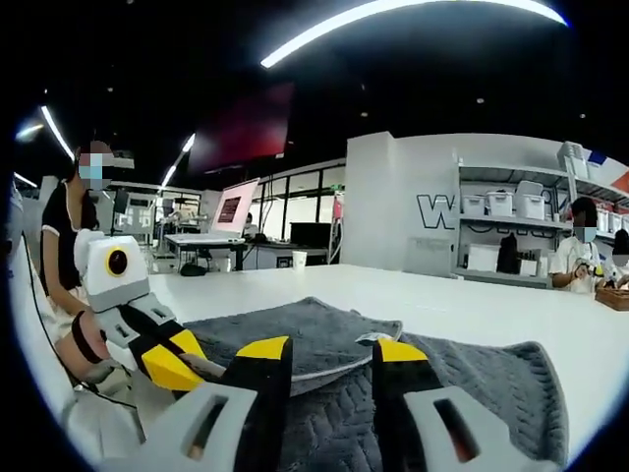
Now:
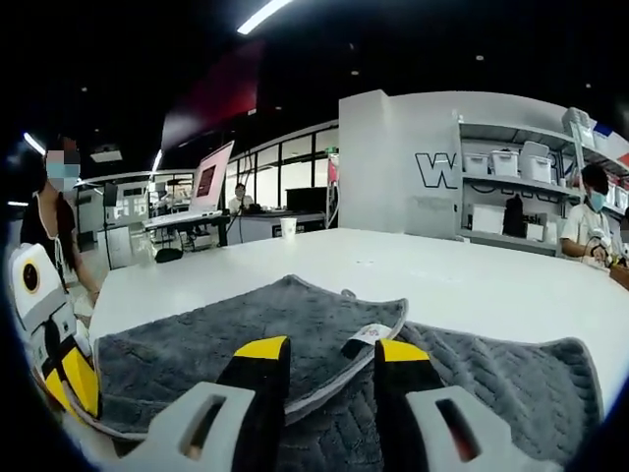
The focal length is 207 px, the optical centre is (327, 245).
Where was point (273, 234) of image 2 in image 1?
[277, 265]
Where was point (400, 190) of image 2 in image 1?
[400, 230]
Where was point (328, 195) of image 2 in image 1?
[332, 231]
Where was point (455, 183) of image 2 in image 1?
[453, 224]
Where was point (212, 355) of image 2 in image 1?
hidden
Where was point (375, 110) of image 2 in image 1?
[381, 151]
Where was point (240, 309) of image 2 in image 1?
[275, 317]
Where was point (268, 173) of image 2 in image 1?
[274, 205]
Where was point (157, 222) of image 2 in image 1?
[188, 240]
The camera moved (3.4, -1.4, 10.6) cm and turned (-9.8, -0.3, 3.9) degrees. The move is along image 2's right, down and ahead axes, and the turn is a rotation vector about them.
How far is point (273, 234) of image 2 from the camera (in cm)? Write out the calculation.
In image 1: (277, 265)
Lens distortion: small
Corrected for the turn = (277, 265) rotated by (9.8, 0.3, -3.9) degrees = (279, 233)
Parallax in x = 279 - 273 = 6 px, too small to triangulate
Estimated depth ≈ 228.9 cm
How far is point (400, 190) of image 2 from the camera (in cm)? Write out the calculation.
In image 1: (400, 230)
Lens distortion: small
Corrected for the turn = (400, 230) rotated by (9.8, 0.3, -3.9) degrees = (401, 188)
Parallax in y = 188 - 190 = -2 px, too small to triangulate
Estimated depth ≈ 252.6 cm
